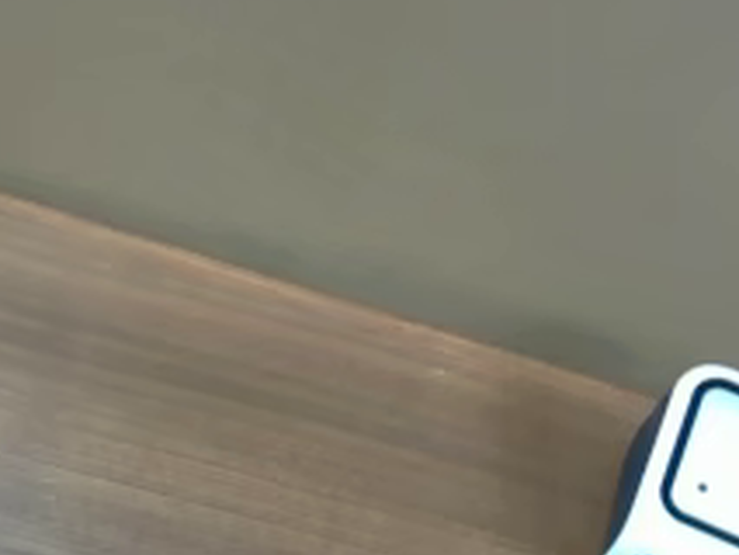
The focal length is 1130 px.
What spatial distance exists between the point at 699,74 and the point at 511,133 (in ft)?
0.314

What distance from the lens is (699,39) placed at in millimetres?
585

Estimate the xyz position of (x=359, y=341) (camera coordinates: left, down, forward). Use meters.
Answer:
(0.009, 0.040, 0.705)

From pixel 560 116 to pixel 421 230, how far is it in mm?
112

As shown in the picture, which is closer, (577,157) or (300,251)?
(577,157)

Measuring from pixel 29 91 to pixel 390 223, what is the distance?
0.230 metres

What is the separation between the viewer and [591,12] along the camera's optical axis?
1.910 ft

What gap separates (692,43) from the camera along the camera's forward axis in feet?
1.925

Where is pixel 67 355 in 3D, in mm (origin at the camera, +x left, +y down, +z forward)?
(177, 45, 641)

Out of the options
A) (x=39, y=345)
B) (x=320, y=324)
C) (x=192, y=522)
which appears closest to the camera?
(x=192, y=522)

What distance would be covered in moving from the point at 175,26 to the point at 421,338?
0.800ft

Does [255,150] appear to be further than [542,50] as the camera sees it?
Yes

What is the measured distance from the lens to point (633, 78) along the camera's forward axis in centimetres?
60.3

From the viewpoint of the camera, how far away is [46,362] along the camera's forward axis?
2.079 feet

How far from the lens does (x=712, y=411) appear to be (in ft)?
2.047

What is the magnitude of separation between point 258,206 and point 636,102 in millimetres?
223

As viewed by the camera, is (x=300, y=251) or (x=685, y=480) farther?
(x=300, y=251)

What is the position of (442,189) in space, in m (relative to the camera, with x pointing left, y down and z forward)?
(-0.038, -0.049, 0.672)

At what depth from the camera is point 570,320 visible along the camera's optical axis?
72.5 cm

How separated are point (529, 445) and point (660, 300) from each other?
0.377 ft

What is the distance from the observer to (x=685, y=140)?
0.624 metres

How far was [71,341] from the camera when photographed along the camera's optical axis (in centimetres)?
64.8

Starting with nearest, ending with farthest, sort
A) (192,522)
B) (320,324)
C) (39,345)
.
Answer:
(192,522) < (39,345) < (320,324)
